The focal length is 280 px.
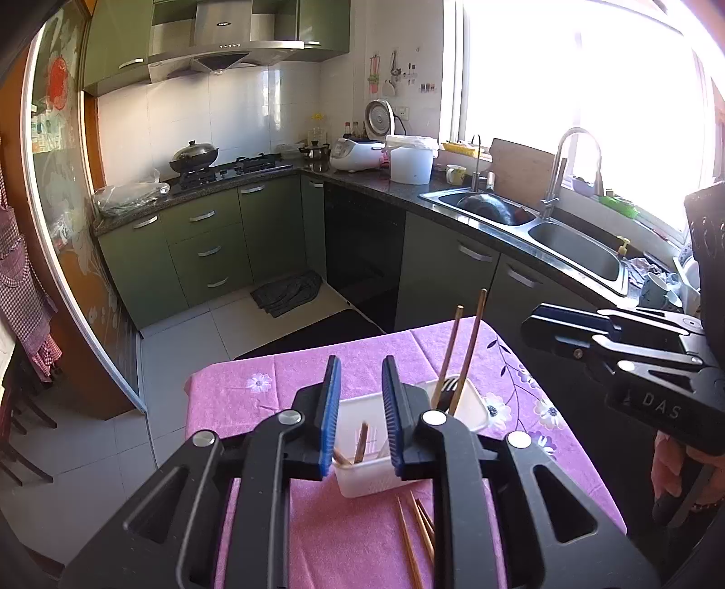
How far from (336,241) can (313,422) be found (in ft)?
4.813

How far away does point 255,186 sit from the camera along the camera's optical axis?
142.7 cm

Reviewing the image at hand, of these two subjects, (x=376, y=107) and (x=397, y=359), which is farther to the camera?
(x=376, y=107)

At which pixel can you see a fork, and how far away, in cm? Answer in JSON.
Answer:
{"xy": [449, 385], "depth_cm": 25.2}

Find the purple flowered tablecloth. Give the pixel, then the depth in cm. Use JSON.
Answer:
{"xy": [271, 376], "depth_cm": 43.6}

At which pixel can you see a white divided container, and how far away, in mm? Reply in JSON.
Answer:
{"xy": [362, 487], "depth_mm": 243}

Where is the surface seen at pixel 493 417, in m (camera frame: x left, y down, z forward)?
(-0.209, 0.189, 0.371)

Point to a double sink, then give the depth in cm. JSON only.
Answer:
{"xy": [535, 226], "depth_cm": 83.2}

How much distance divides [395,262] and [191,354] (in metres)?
1.212

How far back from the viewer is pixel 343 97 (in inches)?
64.60

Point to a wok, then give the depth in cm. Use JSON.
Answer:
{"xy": [194, 155], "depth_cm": 122.4}

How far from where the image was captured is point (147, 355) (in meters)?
1.293

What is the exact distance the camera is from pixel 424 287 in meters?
1.075

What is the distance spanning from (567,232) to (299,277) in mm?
1669

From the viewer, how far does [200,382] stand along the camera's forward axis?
0.412 m

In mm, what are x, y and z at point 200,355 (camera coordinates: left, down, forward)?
(893, 327, 1354)

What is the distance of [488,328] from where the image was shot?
1.765ft

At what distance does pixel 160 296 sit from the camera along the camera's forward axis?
1.369 metres

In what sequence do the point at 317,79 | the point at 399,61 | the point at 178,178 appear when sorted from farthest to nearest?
1. the point at 317,79
2. the point at 178,178
3. the point at 399,61

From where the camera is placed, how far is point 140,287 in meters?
1.250

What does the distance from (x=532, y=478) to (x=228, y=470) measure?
0.083 metres

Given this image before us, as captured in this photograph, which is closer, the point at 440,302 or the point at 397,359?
the point at 397,359

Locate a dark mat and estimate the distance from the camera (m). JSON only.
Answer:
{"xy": [287, 295], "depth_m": 1.801}
